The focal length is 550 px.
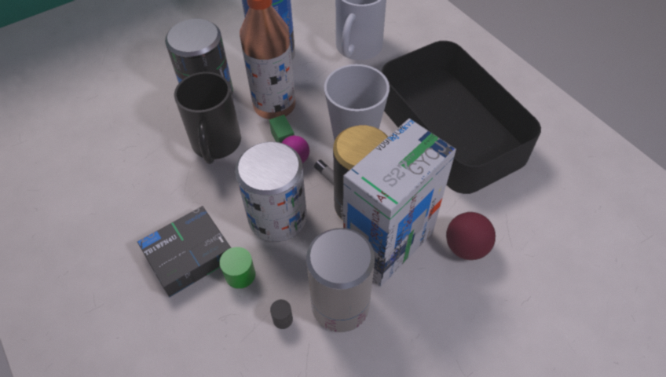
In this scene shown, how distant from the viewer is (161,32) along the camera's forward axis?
2.955 ft

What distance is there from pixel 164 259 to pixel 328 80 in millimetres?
292

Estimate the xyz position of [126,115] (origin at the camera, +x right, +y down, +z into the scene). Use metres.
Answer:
(-0.300, -0.105, 0.798)

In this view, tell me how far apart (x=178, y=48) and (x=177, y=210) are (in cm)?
21.1

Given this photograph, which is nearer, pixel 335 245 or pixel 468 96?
pixel 335 245

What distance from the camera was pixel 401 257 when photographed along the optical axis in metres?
0.63

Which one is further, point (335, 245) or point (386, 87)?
point (386, 87)

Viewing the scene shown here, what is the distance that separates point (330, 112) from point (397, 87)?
0.17m

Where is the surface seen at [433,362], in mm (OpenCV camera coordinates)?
(107, 187, 591)

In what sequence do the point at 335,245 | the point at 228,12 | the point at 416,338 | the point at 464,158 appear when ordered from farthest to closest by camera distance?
1. the point at 228,12
2. the point at 464,158
3. the point at 416,338
4. the point at 335,245

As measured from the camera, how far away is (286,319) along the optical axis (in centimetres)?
59.4

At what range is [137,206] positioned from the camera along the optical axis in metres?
0.71

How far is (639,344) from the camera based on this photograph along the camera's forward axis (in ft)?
1.97

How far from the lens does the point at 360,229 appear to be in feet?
1.90

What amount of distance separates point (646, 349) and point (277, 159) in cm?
45.1

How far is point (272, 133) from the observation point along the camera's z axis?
2.509 ft

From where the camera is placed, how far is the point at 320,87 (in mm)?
826

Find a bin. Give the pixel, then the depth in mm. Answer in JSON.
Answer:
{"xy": [462, 113], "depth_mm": 789}

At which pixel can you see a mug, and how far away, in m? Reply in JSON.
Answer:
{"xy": [360, 27], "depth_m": 0.807}

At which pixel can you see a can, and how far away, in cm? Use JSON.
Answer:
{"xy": [197, 49], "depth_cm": 71.3}
